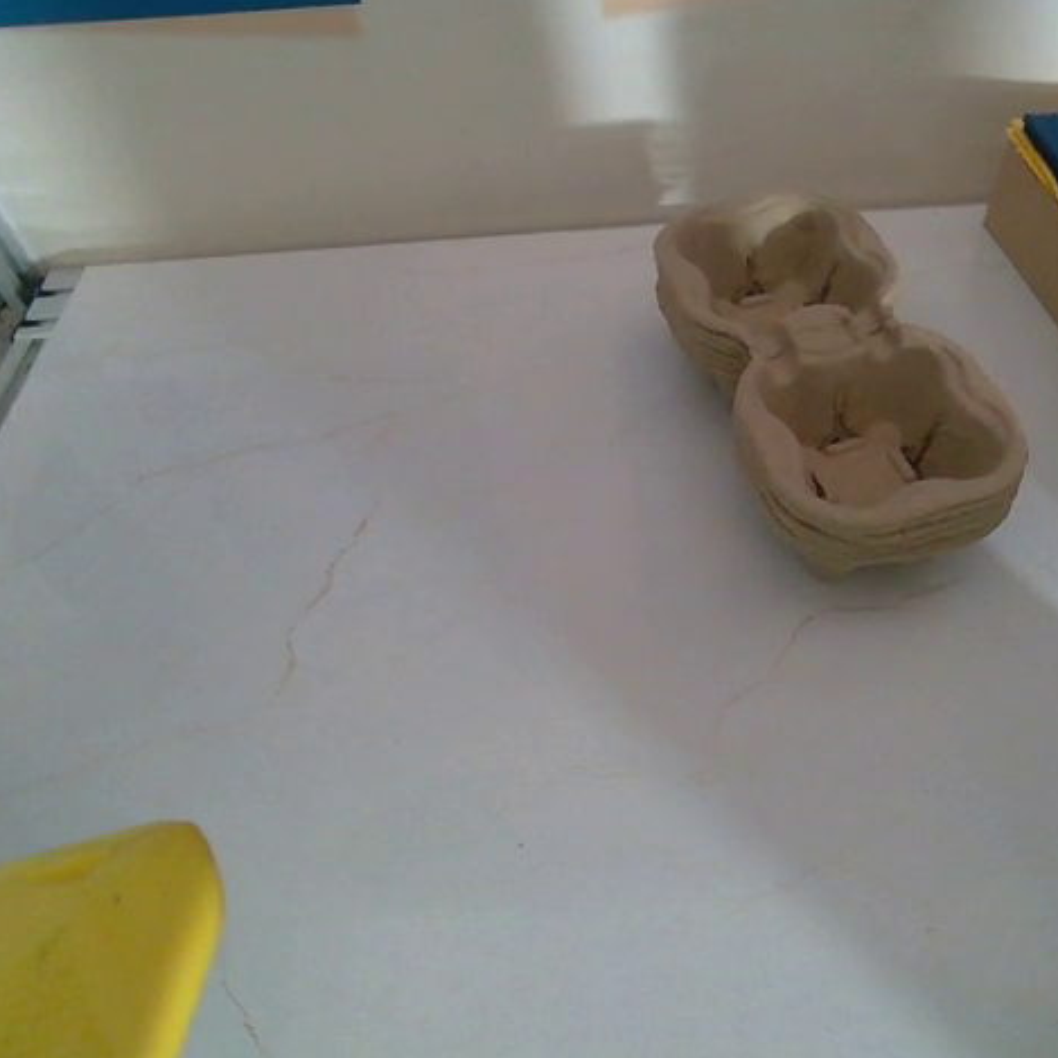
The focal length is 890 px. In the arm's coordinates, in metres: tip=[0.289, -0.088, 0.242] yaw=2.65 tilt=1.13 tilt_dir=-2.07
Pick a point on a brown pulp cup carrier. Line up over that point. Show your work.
Brown pulp cup carrier: pixel (743, 265)
Going straight down, the gripper lands: below the picture
Offset right in the picture ≈ 0.049 m
Offset up in the picture ≈ 0.360 m
Picture right, in the arm's axes = (cos(yaw), sin(yaw)) = (cos(2.65), sin(2.65)) = (-0.882, 0.472)
Picture up, in the arm's axes = (-sin(yaw), cos(yaw)) = (-0.472, -0.882)
Move = offset right × picture right + offset up × picture up = 0.049 × (-0.882, 0.472) + 0.360 × (-0.472, -0.882) = (-0.213, -0.294) m
Target = tip + move = (0.289, -0.088) + (-0.213, -0.294) = (0.076, -0.382) m
Distance to move = √((-0.213)² + (-0.294)²) = 0.363 m
Lined up to begin with (within 0.02 m)? 0.363 ≥ 0.02, so no
